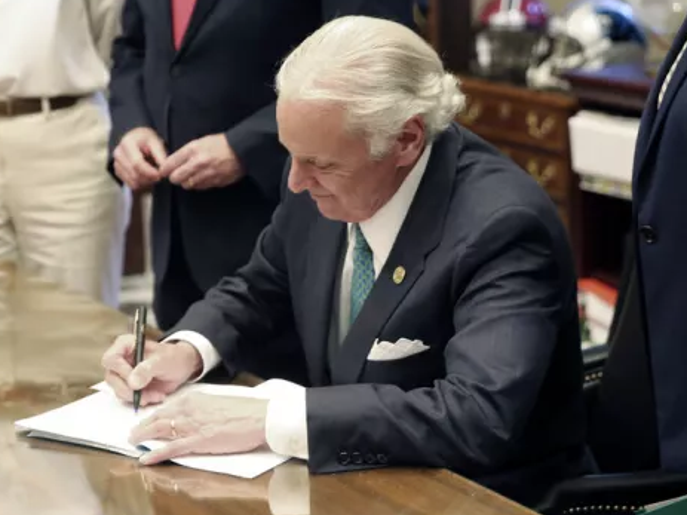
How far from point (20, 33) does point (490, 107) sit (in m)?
1.87

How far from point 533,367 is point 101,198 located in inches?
59.7

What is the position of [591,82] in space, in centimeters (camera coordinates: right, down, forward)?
(69, -49, 405)

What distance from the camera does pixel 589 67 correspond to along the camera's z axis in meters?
4.25

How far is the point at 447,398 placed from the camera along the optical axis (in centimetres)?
189

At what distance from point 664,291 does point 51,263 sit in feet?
5.22

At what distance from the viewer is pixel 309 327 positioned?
2.23 m

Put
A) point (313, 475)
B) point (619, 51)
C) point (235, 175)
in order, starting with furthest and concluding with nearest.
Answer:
point (619, 51) → point (235, 175) → point (313, 475)

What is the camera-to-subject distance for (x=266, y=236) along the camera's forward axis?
95.1 inches

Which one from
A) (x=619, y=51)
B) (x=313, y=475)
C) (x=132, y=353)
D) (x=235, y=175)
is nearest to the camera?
(x=313, y=475)

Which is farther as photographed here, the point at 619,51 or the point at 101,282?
the point at 619,51

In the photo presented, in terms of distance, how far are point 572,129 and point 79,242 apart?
158 centimetres

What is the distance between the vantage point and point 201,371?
2.20 m

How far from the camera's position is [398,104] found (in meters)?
2.01

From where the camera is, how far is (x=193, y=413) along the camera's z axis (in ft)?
6.35

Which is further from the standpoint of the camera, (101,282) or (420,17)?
(420,17)

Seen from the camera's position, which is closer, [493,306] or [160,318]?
[493,306]

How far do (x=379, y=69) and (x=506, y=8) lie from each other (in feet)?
8.70

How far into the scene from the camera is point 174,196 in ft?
9.59

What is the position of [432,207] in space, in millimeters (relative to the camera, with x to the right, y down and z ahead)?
(127, -72, 2090)

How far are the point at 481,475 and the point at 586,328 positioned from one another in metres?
2.28

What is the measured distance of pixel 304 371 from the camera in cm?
251

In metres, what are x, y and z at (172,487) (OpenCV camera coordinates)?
(-0.21, 0.28, 1.81)
